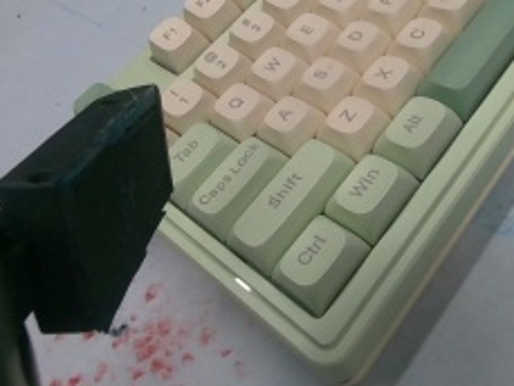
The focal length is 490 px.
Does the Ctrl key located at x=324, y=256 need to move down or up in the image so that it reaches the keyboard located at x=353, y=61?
up
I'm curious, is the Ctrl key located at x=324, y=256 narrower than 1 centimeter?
no
